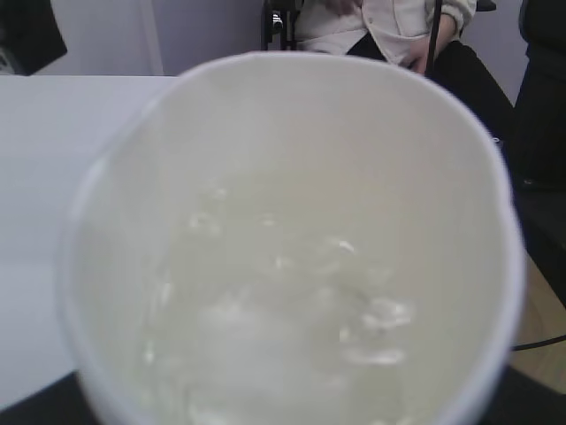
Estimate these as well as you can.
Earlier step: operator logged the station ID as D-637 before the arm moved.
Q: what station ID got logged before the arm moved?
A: The logged station ID was D-637.
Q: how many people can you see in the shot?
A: just one
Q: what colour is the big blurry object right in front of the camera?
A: It's off-white.
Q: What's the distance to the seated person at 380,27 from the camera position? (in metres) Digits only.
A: 1.115
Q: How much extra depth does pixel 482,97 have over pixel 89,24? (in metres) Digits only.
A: 0.189
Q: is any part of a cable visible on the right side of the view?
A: Yes, a thin black cable shows at the right edge.
